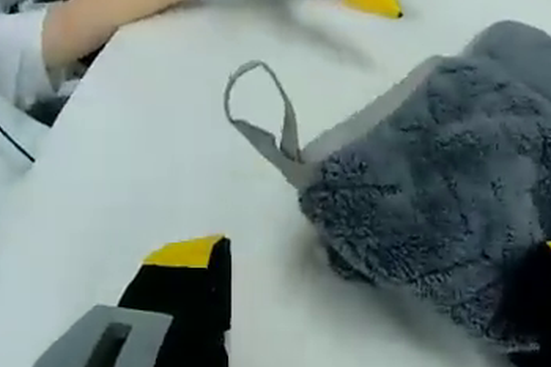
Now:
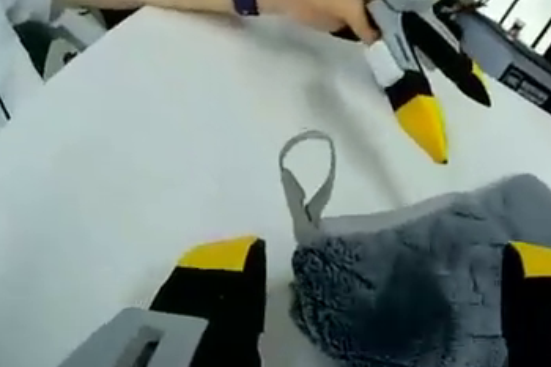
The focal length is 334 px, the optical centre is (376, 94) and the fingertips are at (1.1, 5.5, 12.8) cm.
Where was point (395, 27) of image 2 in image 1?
out of view
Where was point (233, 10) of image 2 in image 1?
out of view
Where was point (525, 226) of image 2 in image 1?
[522, 66]
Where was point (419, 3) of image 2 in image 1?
out of view
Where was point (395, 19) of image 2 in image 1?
out of view
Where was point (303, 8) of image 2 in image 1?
out of view
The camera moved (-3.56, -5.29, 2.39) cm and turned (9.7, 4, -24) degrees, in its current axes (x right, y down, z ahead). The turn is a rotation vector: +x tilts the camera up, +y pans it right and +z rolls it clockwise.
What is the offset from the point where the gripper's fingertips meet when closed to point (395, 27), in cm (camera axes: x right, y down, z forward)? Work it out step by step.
Same point in image 1: out of view, so can't triangulate
Depth by eye: about 25.2 cm
Right of the camera = (x - centre x) * depth / focal length = (395 - 376) * 25.2 / 334 = 1.4 cm
Down from the camera = (y - centre y) * depth / focal length = (27 - 94) * 25.2 / 334 = -5.1 cm
Offset = (right, down, depth) - fingertips = (1.4, -5.1, 25.2) - (1.1, 5.5, 12.8) = (0.3, -10.6, 12.4) cm
Between the fingers? no
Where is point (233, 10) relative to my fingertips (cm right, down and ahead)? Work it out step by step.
Same point in image 1: out of view, so can't triangulate
Depth by eye: about 28.6 cm
Right of the camera: about -13.3 cm
Down from the camera: about -7.9 cm
Offset = (right, down, depth) - fingertips = (-13.3, -7.9, 28.6) - (1.1, 5.5, 12.8) = (-14.4, -13.4, 15.8) cm
Between the fingers? no
